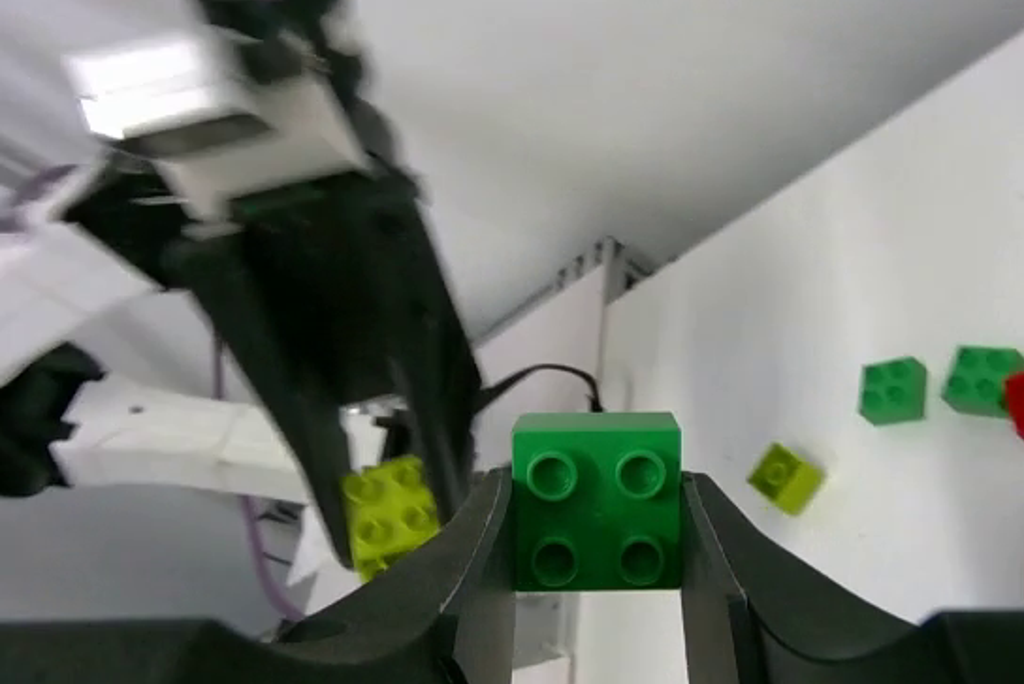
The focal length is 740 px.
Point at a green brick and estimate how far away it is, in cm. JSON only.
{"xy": [595, 498], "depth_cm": 13.6}
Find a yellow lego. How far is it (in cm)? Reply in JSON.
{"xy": [390, 504], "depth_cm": 26.8}
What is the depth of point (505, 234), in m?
0.812
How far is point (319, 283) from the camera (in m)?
0.270
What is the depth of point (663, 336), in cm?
64.3
